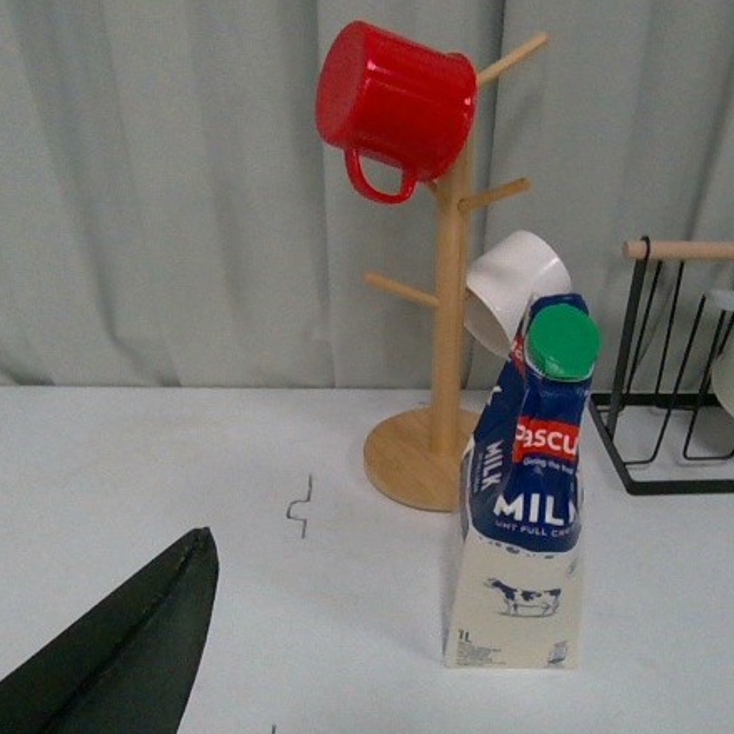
In the wrist camera image, which vertical direction is the red mug from the cup? Reply with down or up. Answer in JSON.

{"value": "up"}

To get the red mug over to the cup, would it have to go right or left in the image? Answer in JSON.

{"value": "right"}

